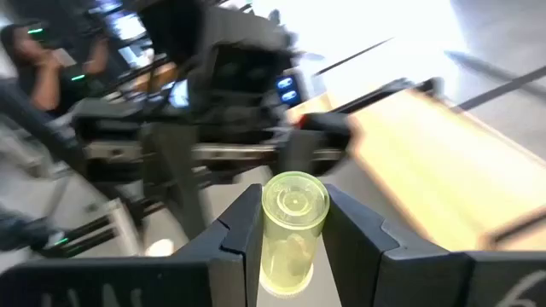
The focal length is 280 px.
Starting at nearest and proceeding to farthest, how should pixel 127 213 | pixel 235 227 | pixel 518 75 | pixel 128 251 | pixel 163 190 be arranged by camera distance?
pixel 235 227 → pixel 163 190 → pixel 128 251 → pixel 127 213 → pixel 518 75

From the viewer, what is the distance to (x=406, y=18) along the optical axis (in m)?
2.728

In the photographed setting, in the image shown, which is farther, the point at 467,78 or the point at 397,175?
the point at 467,78

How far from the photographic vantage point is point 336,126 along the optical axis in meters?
0.196

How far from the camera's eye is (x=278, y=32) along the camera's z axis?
0.546 feet

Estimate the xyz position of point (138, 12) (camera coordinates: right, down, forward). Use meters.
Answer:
(-0.091, -0.095, 0.188)

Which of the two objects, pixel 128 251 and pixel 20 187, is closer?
pixel 128 251

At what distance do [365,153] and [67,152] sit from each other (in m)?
0.571

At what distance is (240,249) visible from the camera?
6.2 cm

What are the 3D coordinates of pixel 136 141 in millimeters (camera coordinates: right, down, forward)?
(-81, -6, 166)

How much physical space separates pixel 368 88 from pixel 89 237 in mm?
829

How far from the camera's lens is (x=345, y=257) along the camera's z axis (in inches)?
3.13

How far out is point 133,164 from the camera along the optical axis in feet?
0.595

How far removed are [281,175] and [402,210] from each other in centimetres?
40.8

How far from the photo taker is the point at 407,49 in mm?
2337

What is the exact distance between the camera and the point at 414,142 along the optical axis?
0.516m

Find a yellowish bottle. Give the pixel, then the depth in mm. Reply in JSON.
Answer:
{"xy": [292, 229], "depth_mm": 84}

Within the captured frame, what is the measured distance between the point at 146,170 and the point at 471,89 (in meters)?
2.112
